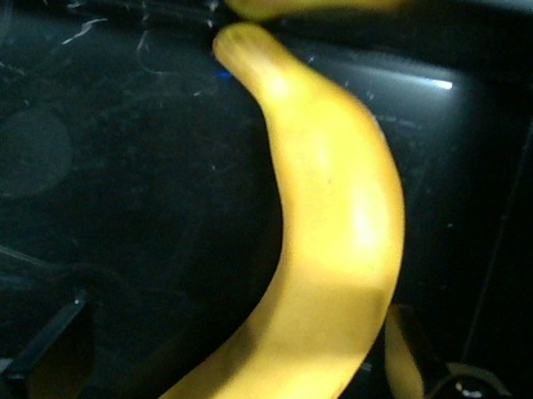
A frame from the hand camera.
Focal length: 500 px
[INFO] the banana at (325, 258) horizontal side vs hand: Right.
